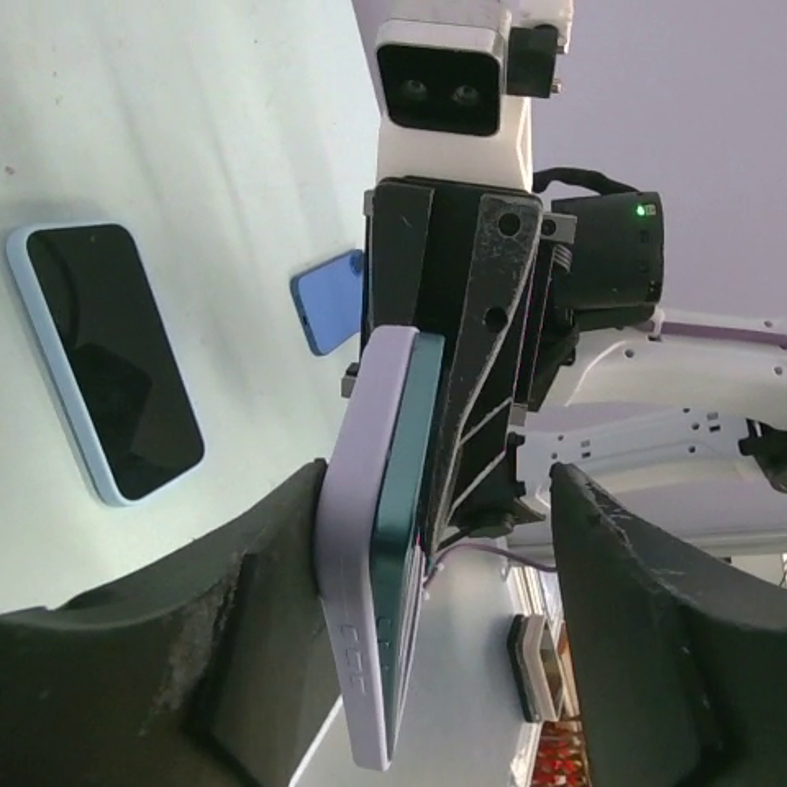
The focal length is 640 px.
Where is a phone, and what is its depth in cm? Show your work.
Position in the image: (77, 274)
Edges: (61, 225), (159, 487)
Size in pixels = √((159 − 61)² + (487 − 225)²) = 280 px
Physical size ≈ 14.6 cm
Distance = focal length × physical size ÷ size in pixels = 640 × 14.6 ÷ 280 = 33.4 cm
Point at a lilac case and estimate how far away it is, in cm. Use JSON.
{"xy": [351, 487], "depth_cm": 13.1}
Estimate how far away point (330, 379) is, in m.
0.57
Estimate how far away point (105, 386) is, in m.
0.33
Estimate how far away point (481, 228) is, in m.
0.22
